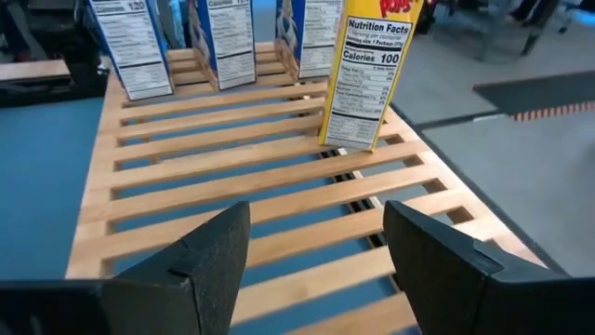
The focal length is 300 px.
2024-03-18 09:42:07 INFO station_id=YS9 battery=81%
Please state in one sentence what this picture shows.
The picture shows a gripper's two dark fingers in front of a slatted wooden rack on which several small boxes with nutrition labels are standing.
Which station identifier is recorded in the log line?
YS9
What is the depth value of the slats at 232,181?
20.2 centimetres
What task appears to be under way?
A gripper appears to be picking up or placing food boxes on a slatted wooden rack.
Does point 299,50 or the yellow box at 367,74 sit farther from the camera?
Point 299,50
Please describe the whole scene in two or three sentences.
A light wooden rack made of parallel slats extends away from the camera above a blue surface, with a grey floor visible to the right. Several upright boxes bearing nutrition labels stand toward its far end, one of them yellow and nearer than the others. Two dark gripper fingers are visible in the foreground.
